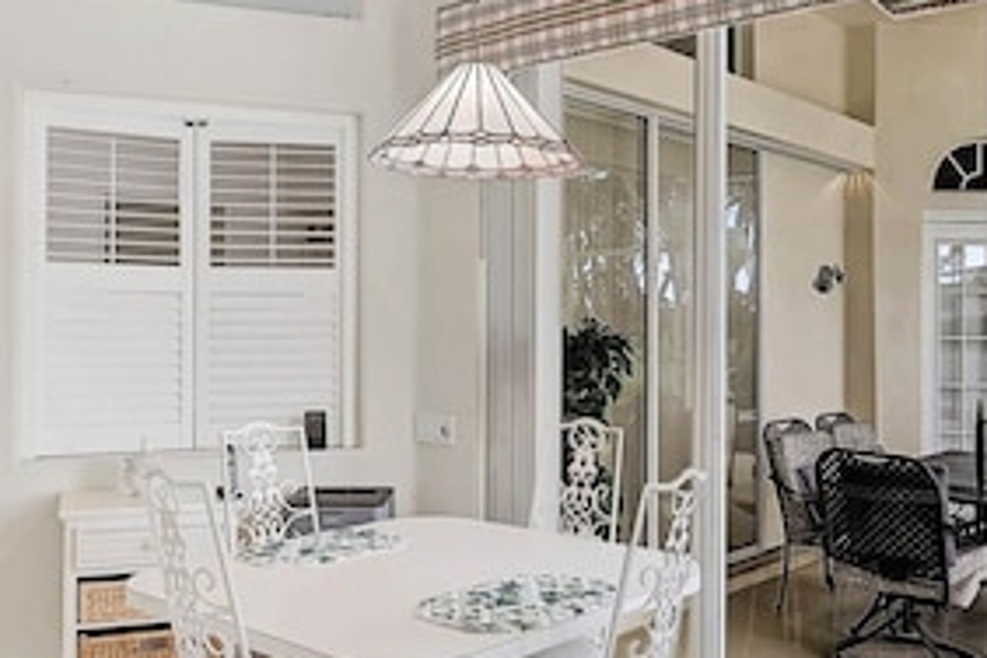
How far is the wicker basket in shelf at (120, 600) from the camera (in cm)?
361.7
